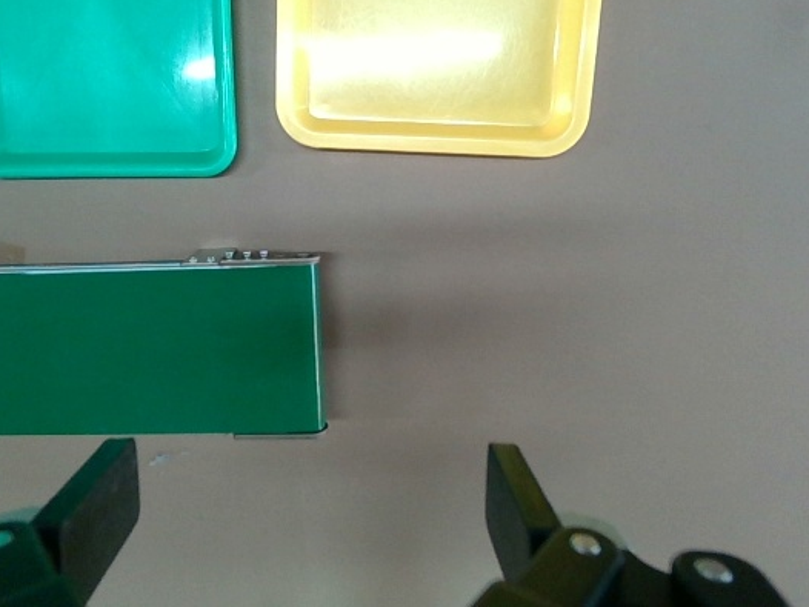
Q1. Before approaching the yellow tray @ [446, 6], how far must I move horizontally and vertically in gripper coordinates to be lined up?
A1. 9.1 cm to the right, 22.0 cm up

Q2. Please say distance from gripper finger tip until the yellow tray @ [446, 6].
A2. 44.3 cm

